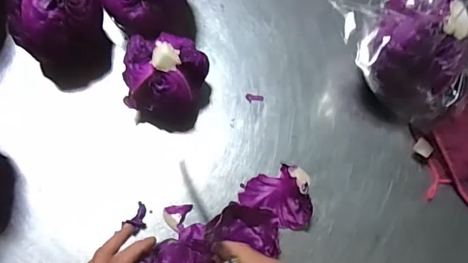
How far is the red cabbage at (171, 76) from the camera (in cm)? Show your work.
Opposite edges: (168, 33), (168, 130)
True span ≈ 11.9 cm
Span in pixels = 130 − 33 = 97 px
Focal length ≈ 400 px
Depth = focal length × true span ÷ span in pixels = 400 × 11.9 ÷ 97 = 49.1 cm
